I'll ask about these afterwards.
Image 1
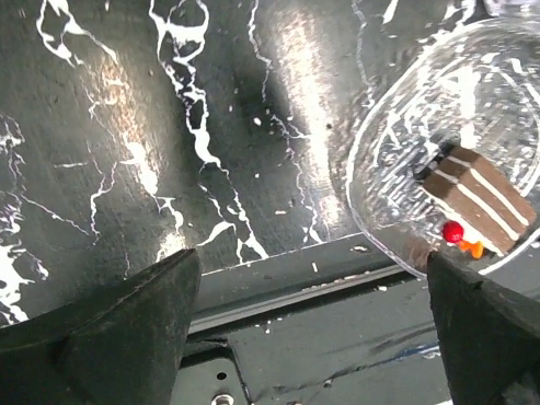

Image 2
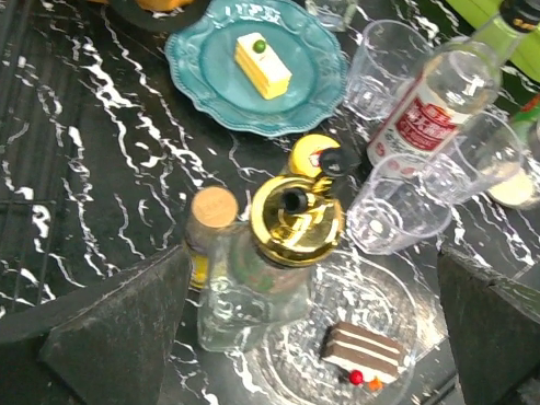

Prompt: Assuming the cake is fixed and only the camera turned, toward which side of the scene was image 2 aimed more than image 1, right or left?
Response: Right.

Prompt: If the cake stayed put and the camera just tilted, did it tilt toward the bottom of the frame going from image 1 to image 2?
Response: Yes.

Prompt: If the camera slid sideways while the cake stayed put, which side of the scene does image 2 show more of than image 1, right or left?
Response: Right.

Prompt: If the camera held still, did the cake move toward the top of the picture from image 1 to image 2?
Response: Yes.

